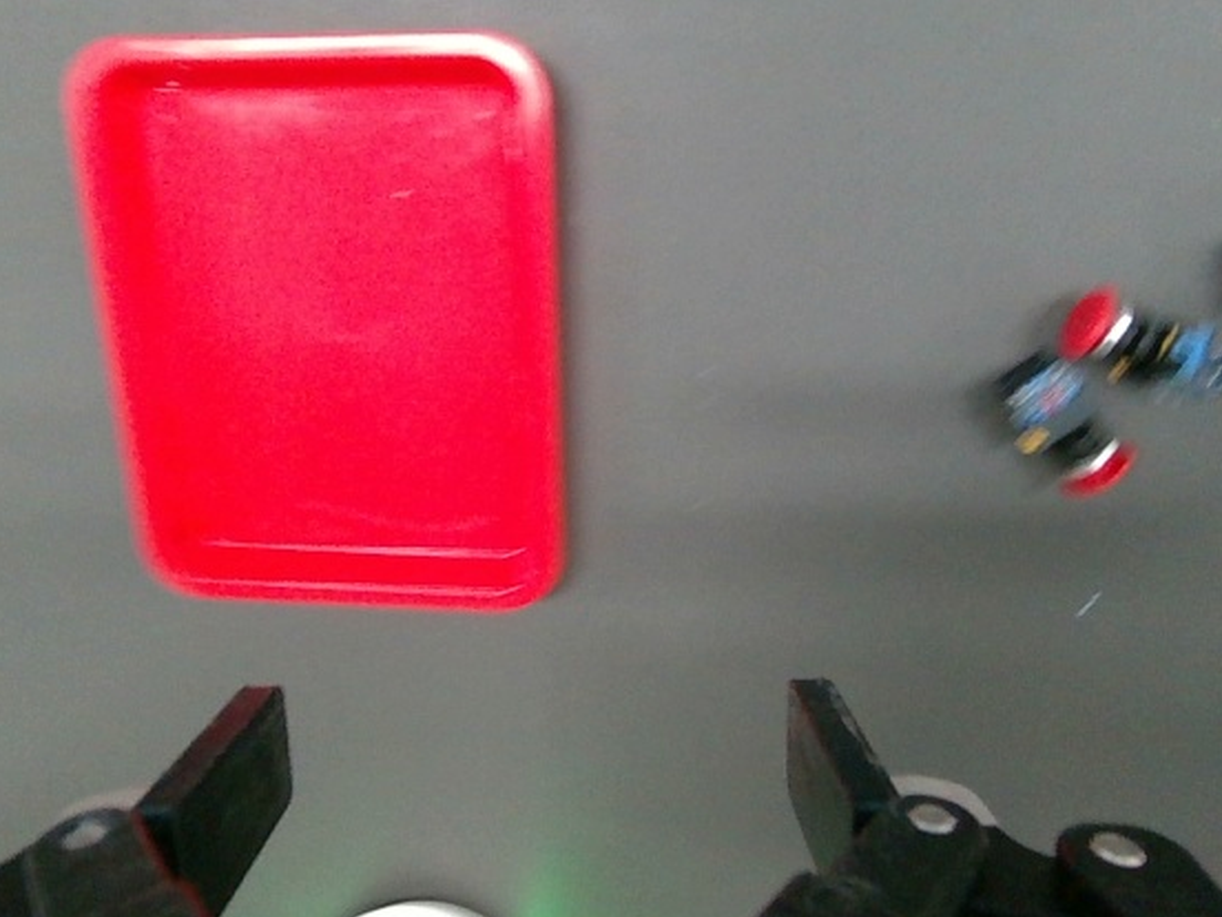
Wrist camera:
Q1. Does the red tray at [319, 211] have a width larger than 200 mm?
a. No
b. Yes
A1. b

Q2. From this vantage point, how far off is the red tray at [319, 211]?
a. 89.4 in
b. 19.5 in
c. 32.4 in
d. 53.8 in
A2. b

